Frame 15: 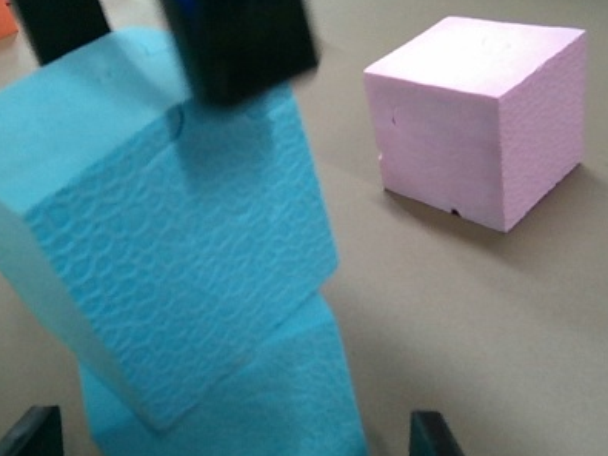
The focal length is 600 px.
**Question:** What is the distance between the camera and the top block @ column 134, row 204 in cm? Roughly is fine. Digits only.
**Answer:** 11

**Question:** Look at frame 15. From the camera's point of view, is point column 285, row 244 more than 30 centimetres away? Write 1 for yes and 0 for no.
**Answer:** 0

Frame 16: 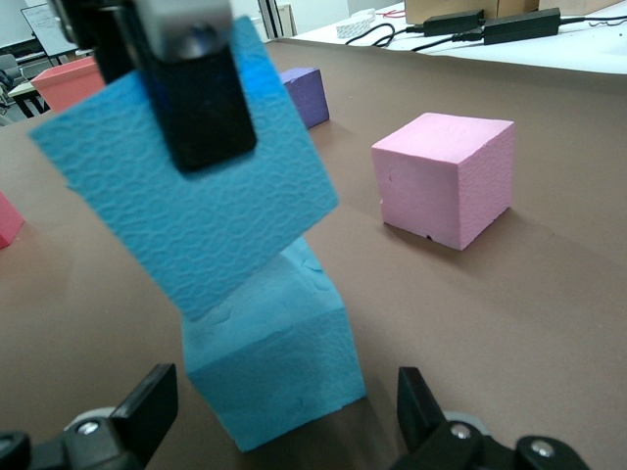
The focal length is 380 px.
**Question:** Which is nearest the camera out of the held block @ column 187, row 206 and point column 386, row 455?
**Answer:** held block @ column 187, row 206

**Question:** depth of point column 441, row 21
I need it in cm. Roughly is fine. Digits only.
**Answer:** 73

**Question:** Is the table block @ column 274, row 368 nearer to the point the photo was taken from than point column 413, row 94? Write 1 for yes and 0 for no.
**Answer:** 1

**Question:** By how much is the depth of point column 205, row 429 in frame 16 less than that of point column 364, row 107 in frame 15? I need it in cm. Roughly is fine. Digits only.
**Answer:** 18

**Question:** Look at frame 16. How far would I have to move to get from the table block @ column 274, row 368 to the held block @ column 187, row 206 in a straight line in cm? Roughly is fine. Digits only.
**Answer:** 7

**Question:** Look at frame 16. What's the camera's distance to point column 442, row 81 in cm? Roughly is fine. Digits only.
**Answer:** 51

